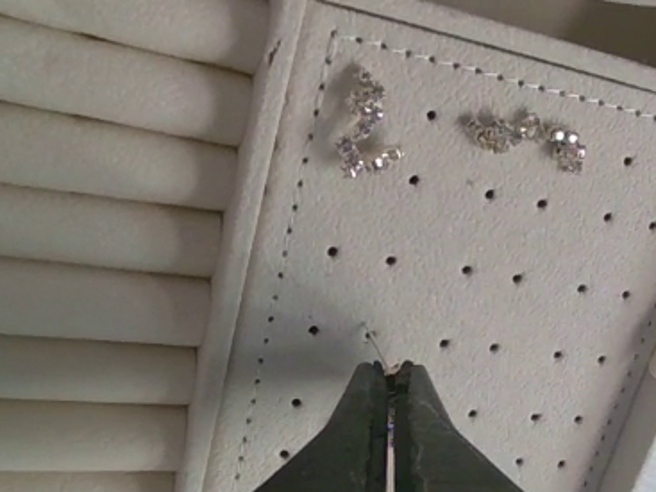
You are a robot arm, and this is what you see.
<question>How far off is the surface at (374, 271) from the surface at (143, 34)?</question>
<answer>approximately 58 mm</answer>
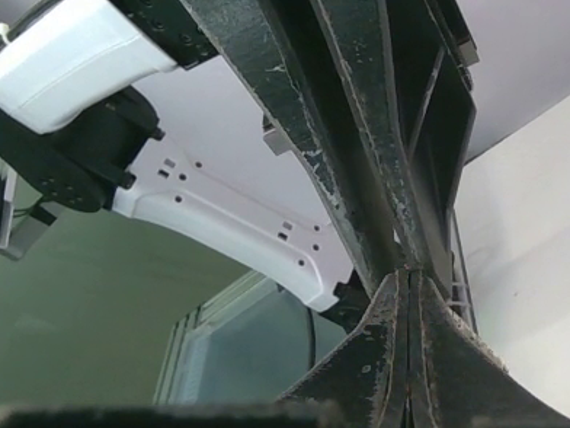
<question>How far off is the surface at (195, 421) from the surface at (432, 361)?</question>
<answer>approximately 63 mm</answer>
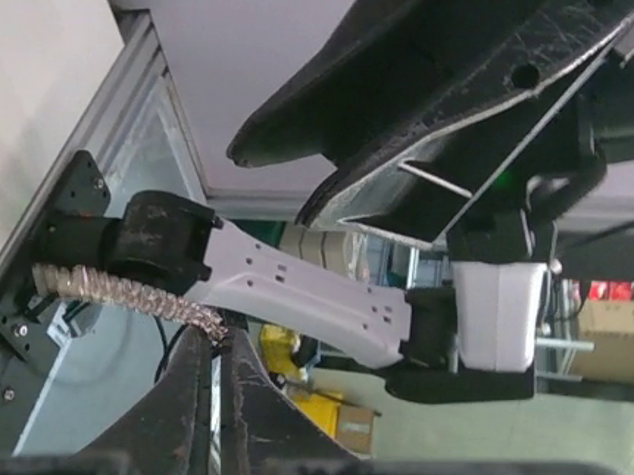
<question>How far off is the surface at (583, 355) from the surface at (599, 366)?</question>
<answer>approximately 133 mm</answer>
